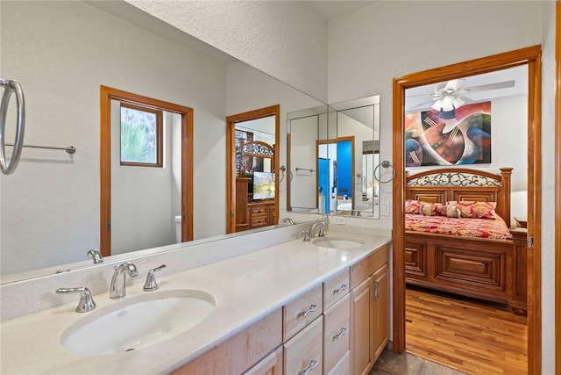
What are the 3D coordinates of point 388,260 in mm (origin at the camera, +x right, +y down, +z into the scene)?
(849, 570, 2111)

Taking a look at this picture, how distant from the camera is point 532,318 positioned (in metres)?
1.62

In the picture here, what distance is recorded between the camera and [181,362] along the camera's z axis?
650 millimetres

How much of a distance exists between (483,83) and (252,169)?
3.98m

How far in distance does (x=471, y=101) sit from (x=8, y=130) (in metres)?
5.80

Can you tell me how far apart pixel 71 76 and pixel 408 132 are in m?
5.55

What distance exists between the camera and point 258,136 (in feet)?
5.98

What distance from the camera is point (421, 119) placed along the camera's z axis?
5.19 m

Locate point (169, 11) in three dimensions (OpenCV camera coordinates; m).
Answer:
(-0.52, -0.82, 1.25)

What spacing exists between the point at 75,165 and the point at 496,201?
550 centimetres

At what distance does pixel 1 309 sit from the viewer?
0.80 meters

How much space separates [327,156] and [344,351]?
1616mm

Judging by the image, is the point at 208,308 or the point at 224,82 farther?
the point at 224,82

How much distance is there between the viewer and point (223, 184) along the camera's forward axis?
160cm

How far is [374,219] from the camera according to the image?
87.7 inches

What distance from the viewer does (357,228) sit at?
7.58 feet

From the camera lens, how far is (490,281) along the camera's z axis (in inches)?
114

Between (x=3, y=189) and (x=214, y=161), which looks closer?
(x=3, y=189)

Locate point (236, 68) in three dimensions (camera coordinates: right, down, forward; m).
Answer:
(-0.27, -0.72, 1.62)

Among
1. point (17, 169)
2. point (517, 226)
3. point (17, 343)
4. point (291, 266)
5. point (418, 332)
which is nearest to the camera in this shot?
point (17, 343)

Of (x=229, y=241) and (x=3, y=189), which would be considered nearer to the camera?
(x=3, y=189)

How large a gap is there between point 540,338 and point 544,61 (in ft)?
5.22

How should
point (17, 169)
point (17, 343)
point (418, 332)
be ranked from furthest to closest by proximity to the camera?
point (418, 332)
point (17, 169)
point (17, 343)
